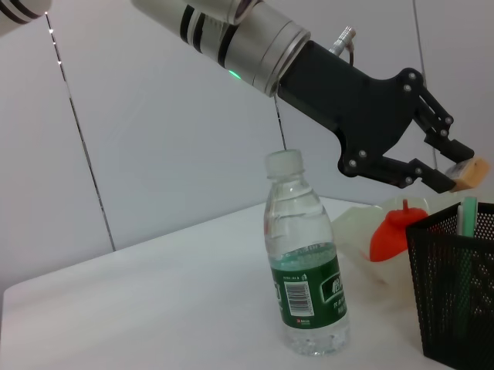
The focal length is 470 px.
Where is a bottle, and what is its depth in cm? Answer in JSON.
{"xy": [301, 248], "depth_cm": 38.7}
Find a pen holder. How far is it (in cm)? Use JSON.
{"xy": [451, 265], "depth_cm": 32.9}
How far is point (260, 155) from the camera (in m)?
1.002
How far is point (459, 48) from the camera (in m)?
0.593
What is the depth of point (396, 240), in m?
0.502
